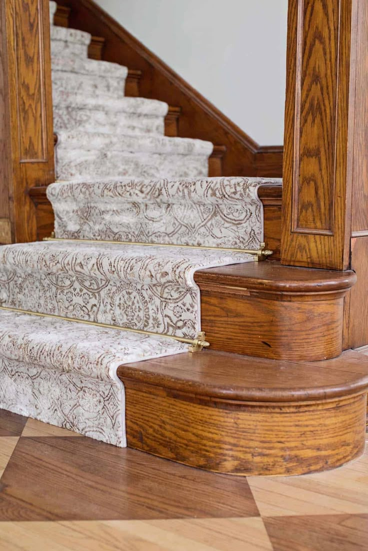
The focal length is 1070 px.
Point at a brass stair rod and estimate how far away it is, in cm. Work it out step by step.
Pixel: (253, 252)
Opposite edges: (44, 238), (271, 252)
Apparent size = sqrt((271 - 44)^2 + (252 - 238)^2) = 227 px
True size: about 75.0 cm
Depth = focal length * true size / apparent size = 1070 * 75.0 / 227 = 353.5 cm
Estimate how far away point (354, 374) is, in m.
3.118
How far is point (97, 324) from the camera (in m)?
3.608
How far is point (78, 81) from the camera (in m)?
5.111
